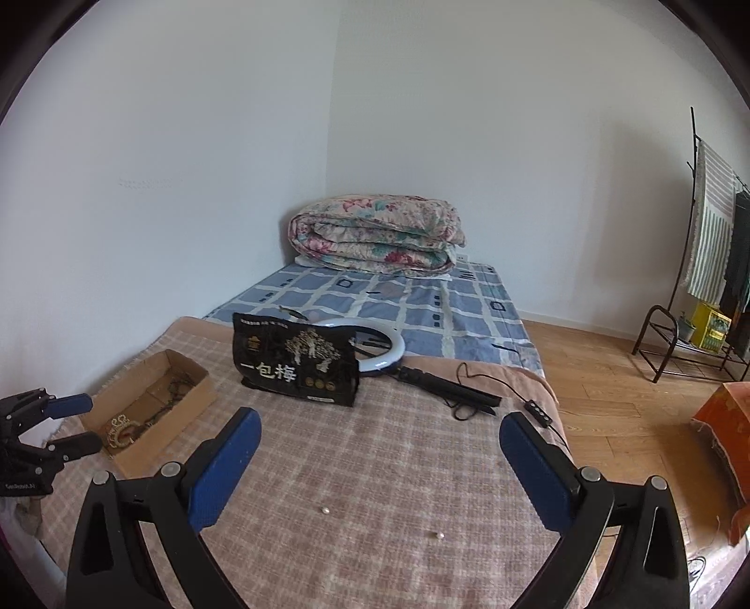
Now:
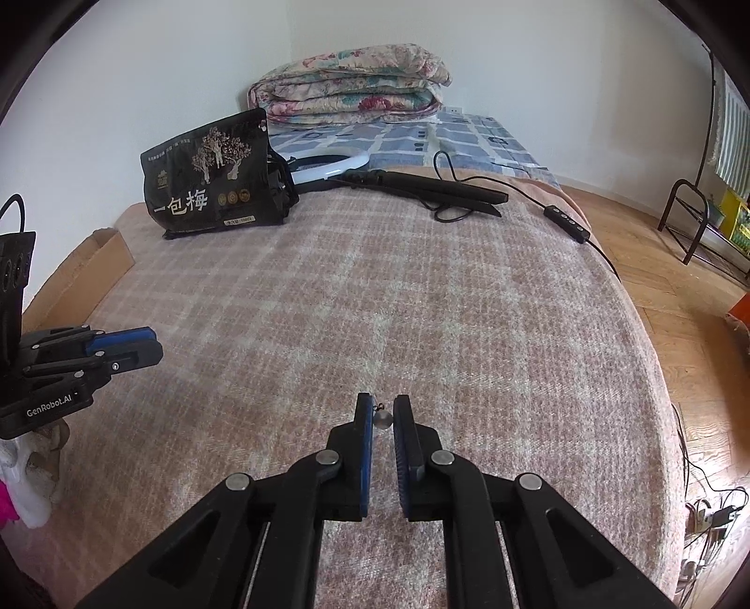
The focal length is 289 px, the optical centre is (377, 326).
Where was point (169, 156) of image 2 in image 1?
[264, 330]
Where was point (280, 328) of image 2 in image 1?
[375, 493]
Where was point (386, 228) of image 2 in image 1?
[425, 425]
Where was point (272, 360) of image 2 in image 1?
[374, 511]
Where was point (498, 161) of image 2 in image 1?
[498, 342]
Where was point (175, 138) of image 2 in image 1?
[272, 318]
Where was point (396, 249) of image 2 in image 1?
[433, 443]
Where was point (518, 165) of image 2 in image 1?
[512, 343]
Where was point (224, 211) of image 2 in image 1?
[309, 390]
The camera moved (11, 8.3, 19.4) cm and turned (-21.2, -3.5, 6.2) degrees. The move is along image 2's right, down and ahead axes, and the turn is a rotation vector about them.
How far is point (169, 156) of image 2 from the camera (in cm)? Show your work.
Match in image 1: (264, 330)
Lens distortion: too large to triangulate
Depth by eye ≈ 26.5 cm
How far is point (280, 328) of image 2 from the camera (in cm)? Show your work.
Match in image 1: (375, 493)
Lens distortion: too large to triangulate
Depth by eye ≈ 21.0 cm
